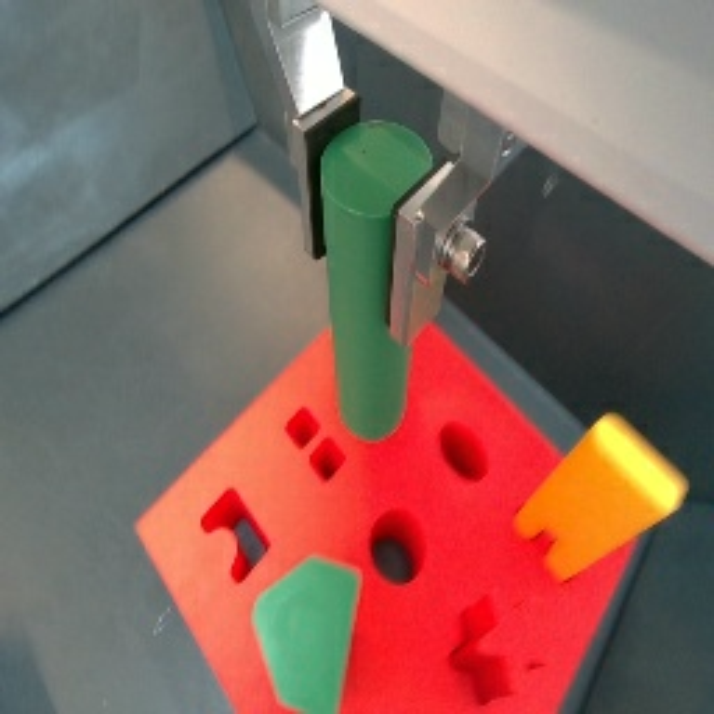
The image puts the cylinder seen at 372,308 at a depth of 0.15 meters.
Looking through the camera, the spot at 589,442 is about 0.20 meters away.
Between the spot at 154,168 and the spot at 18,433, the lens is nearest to the spot at 18,433.
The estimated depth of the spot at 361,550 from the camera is 0.27 meters.
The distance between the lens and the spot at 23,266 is 0.40 meters.
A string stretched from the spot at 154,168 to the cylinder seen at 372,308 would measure 0.40 meters.
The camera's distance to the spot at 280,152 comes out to 0.50 meters.
